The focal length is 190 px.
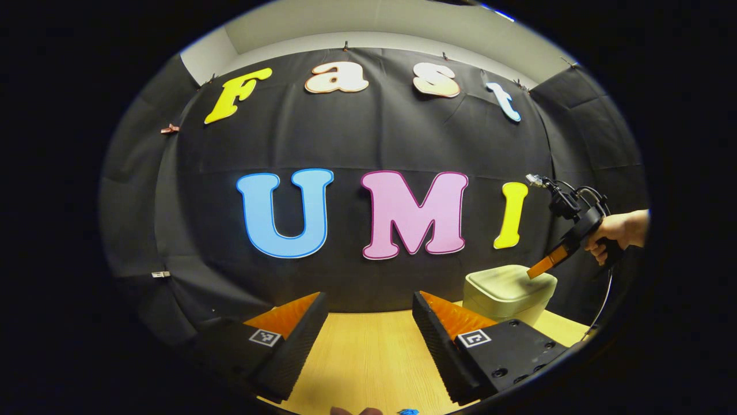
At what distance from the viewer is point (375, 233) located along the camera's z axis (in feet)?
1.838

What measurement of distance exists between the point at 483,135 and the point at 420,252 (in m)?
0.555

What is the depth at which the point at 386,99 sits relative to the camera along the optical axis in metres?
0.536

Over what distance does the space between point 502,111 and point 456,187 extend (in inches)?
20.93

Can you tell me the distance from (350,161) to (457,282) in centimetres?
60.9

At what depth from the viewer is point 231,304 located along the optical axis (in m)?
0.494

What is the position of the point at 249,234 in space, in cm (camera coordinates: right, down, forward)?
(-39.1, 8.4, 50.1)

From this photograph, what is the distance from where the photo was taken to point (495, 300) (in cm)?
25.5

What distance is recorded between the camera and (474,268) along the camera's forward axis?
23.06 inches

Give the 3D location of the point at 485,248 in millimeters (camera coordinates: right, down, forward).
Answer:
(434, 154, 585)

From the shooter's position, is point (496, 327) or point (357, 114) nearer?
point (496, 327)

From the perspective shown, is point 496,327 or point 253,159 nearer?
point 496,327

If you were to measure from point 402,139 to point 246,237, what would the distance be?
2.057 feet

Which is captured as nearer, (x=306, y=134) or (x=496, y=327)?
(x=496, y=327)

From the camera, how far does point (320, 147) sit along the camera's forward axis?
0.523m

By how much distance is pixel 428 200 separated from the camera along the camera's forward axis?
567mm

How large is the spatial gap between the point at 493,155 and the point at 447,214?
337 mm

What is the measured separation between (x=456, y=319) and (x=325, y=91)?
746 mm

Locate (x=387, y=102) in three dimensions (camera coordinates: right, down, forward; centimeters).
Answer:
(6.2, -43.4, 53.6)

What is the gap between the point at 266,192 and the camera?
0.497 metres

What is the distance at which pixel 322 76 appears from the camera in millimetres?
524
